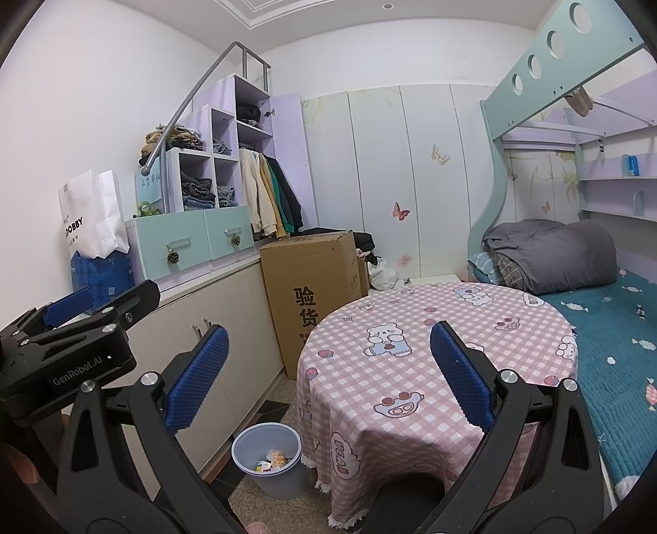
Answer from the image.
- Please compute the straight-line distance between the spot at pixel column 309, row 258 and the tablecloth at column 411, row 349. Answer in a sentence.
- It comes to 0.85 metres.
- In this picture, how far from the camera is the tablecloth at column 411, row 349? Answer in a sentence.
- The camera is 0.41 metres from the tablecloth at column 411, row 349.
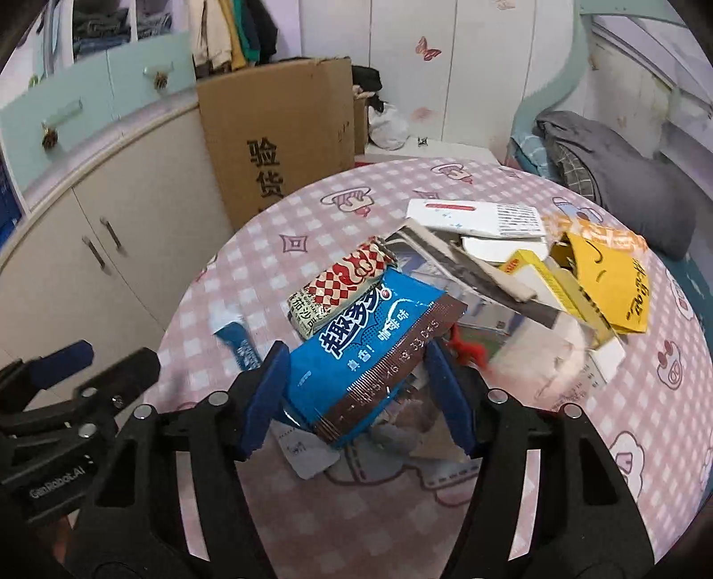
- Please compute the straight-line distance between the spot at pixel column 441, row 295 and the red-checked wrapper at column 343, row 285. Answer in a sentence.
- It comes to 0.05 metres.
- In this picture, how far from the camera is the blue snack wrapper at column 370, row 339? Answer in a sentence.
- The camera is 0.12 metres from the blue snack wrapper at column 370, row 339.
